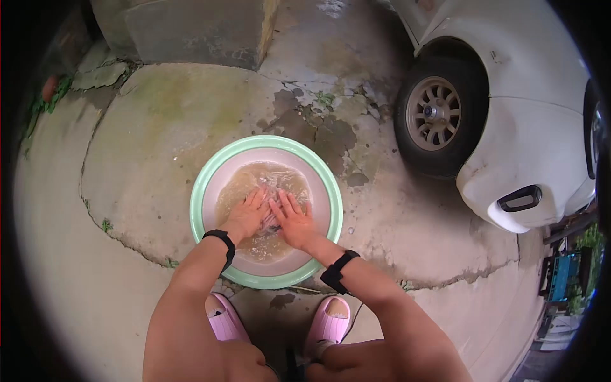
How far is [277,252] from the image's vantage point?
53.0 centimetres

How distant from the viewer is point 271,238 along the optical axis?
53.1 centimetres

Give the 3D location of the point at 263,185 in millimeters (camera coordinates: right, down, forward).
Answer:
(-136, -7, 539)

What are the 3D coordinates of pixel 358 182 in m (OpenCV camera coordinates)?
(0.158, -0.021, 0.660)

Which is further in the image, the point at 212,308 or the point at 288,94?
the point at 288,94

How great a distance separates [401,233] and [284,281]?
0.458 m

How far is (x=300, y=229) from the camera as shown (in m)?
0.451

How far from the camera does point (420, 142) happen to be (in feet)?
2.023

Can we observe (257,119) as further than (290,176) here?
Yes

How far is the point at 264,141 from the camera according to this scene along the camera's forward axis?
1.583 ft

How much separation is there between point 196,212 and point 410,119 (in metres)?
0.771

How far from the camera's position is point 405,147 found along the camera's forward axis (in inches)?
27.22

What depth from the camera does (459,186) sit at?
429 mm

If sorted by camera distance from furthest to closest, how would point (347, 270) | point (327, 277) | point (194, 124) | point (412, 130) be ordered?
point (412, 130)
point (194, 124)
point (327, 277)
point (347, 270)

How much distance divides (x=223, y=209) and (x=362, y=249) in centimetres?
45.3

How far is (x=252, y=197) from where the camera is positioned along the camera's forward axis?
0.513 meters

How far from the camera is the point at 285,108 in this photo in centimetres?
64.8

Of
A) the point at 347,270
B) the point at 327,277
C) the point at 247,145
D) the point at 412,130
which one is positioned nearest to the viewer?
the point at 347,270

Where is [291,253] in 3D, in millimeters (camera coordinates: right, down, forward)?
(-59, 190, 548)

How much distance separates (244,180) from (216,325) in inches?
16.77

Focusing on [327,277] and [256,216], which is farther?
[256,216]

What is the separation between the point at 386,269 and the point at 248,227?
1.644 ft

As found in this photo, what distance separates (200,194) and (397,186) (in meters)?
0.655
